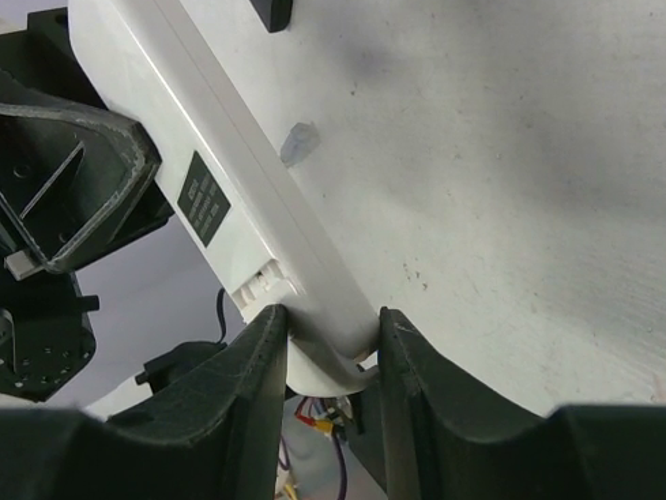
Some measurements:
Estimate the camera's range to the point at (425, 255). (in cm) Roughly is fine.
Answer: roughly 27 cm
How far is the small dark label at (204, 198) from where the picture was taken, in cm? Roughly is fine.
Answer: roughly 15 cm
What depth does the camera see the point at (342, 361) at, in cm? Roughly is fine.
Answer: roughly 14 cm
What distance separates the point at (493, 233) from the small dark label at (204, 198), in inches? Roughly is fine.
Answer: roughly 5 in
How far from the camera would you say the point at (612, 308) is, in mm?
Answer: roughly 173 mm
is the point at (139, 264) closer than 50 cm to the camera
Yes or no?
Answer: no
